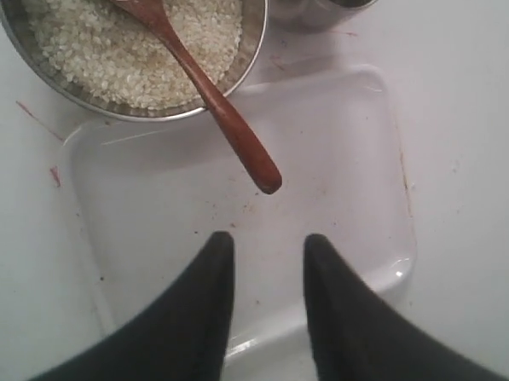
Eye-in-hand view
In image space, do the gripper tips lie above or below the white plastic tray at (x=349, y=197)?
The gripper tips appear below the white plastic tray at (x=349, y=197) in the frame.
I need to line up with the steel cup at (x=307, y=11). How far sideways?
It comes to 0.027 metres to the right.
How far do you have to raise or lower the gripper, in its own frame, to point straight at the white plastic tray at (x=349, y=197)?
Move the gripper 0.081 metres down.
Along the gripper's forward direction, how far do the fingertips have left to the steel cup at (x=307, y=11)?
The steel cup at (x=307, y=11): 0.203 metres.
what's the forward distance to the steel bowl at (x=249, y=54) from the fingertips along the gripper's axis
Roughly 0.164 metres ahead of the tips.
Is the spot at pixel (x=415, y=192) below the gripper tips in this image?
No.
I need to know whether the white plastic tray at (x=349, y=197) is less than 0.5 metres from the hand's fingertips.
yes
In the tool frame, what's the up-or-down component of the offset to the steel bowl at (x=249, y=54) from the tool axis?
Move 0.047 metres up.
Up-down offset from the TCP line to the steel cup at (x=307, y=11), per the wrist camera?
Around 0.071 metres up, I think.
